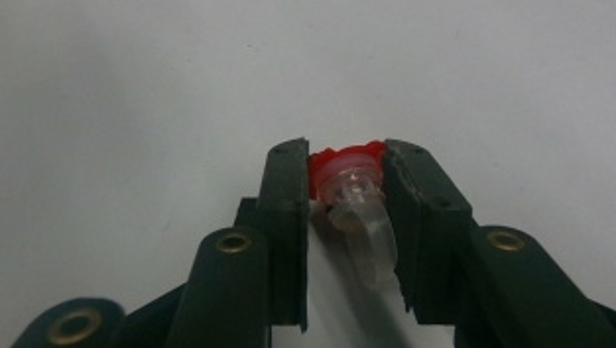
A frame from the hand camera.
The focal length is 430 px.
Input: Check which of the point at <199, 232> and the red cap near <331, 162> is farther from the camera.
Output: the point at <199, 232>
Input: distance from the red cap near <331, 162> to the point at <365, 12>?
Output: roughly 81 mm
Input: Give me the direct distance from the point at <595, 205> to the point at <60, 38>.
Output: roughly 184 mm
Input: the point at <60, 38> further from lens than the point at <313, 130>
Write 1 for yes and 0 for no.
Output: 1
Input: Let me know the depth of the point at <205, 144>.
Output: roughly 128 mm
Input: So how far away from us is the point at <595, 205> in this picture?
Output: roughly 106 mm
